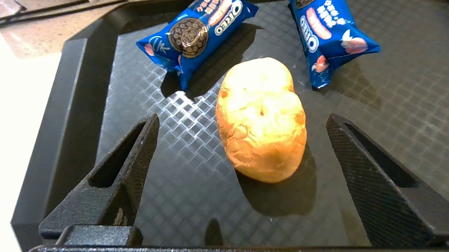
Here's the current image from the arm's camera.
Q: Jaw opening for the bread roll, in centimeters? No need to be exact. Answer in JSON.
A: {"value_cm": 6}
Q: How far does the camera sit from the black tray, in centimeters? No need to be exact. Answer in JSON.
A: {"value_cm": 19}
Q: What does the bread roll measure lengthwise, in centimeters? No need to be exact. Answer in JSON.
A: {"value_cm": 9}
